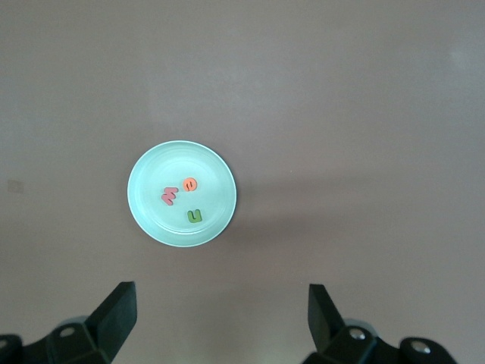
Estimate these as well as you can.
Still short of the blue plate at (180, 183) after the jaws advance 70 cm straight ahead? No.
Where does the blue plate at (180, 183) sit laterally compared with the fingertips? Left 4.1 in.
